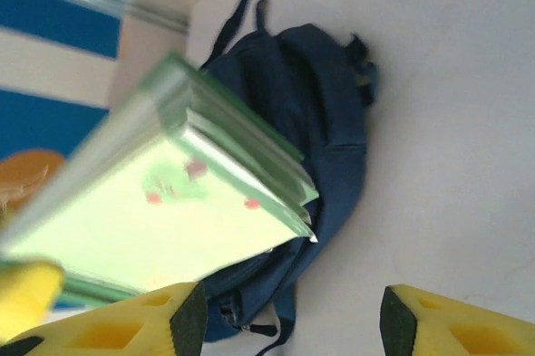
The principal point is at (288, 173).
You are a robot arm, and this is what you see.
<question>What are the coordinates, in centimetres, of the thin green book in a camera-centered frame with axes x forward, y right, z down?</question>
<answer>[14.0, -4.1, 0.6]</answer>
